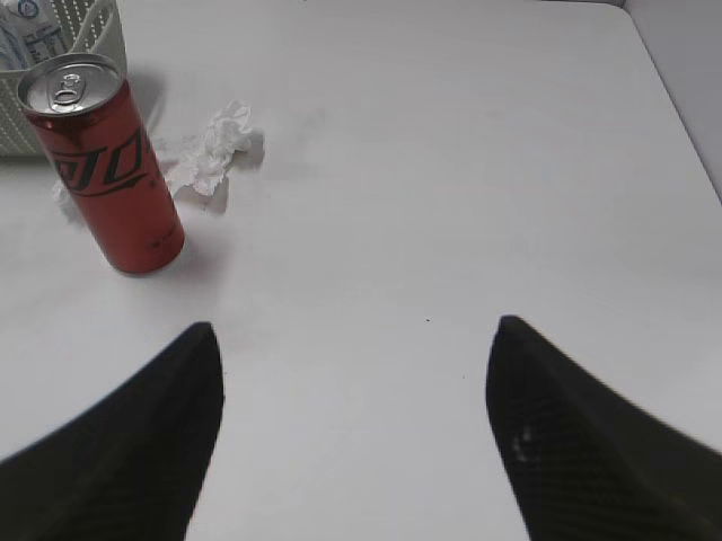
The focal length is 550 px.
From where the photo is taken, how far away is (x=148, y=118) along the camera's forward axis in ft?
1.62

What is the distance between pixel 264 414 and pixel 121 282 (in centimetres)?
14.4

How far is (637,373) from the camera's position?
34.5cm

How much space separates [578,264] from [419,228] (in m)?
0.12

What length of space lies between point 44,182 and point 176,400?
0.42 meters

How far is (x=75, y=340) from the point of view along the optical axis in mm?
355

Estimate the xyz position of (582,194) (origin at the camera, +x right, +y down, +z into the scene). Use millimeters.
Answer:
(174, -44, 443)

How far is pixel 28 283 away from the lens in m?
0.38

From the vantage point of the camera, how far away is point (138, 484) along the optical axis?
7.9 centimetres

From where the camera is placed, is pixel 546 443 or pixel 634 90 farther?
pixel 634 90

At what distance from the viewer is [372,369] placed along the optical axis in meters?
0.34

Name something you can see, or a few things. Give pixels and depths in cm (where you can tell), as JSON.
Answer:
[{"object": "basket", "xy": [85, 25]}, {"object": "milk", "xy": [28, 23], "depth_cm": 47.8}]

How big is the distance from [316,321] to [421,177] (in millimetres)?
159

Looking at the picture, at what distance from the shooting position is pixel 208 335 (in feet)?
0.36

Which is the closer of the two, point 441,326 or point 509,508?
point 509,508

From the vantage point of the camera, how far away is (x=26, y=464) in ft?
0.23

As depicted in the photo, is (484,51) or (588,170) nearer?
(588,170)

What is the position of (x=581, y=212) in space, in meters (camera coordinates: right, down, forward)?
(0.169, -0.029, 0.431)
